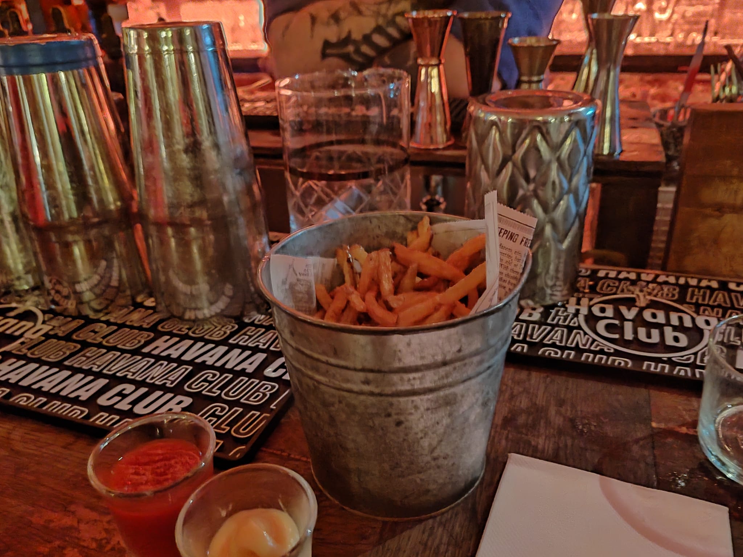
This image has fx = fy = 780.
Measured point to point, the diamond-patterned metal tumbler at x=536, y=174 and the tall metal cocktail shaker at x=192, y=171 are 8.4 in apart.
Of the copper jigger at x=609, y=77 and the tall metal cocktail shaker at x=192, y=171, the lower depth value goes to the tall metal cocktail shaker.
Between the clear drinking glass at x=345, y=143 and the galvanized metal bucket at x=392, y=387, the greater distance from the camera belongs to the clear drinking glass.
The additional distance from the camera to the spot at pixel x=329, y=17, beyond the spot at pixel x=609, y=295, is 8.2 in.
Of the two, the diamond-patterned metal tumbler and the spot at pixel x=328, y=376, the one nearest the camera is the spot at pixel x=328, y=376.
